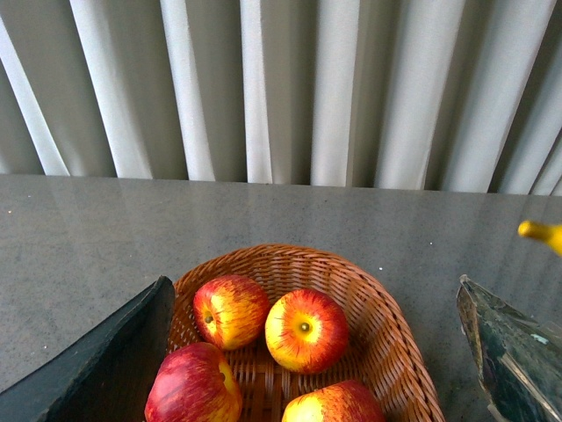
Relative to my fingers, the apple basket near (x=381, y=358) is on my right.
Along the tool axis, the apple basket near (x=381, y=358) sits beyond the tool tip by 125 mm.
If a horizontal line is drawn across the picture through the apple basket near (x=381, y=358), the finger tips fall above it.
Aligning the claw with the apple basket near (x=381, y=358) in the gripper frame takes 80 mm to the right and 192 mm down.
